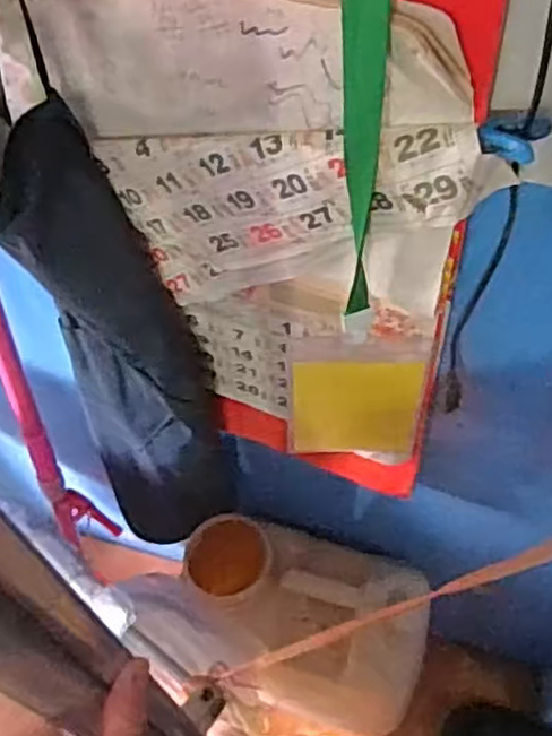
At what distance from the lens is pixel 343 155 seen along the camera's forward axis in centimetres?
46.7

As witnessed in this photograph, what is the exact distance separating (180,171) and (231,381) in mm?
300

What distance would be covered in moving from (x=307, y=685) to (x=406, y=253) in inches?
26.52

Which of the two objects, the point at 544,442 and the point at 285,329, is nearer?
the point at 285,329

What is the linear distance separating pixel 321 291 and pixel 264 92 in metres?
0.176

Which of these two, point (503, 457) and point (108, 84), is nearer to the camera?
point (108, 84)

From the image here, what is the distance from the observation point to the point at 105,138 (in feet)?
1.826

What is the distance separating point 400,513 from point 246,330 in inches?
14.86

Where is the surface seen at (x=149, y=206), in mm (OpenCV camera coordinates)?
(-95, -124, 588)

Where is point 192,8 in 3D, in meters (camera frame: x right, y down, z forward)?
(-0.047, -0.206, 0.436)

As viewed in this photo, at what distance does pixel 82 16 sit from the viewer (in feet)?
1.584

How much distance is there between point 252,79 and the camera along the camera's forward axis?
1.547 ft

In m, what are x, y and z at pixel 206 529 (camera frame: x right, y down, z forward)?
(-0.091, 0.212, 1.042)

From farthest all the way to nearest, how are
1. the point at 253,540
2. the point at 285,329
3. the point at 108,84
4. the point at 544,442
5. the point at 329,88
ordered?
the point at 253,540
the point at 544,442
the point at 285,329
the point at 108,84
the point at 329,88

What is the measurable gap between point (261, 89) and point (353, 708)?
0.854 meters

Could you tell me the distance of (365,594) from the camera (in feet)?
3.276

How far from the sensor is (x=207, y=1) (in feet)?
1.398

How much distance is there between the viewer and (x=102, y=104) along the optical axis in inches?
21.24

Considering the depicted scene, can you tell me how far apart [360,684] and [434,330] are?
60.6 cm

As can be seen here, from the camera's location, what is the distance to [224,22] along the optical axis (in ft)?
1.433

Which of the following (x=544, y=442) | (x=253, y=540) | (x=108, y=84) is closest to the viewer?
(x=108, y=84)

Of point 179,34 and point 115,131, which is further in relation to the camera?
point 115,131

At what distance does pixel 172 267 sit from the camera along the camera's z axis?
660mm
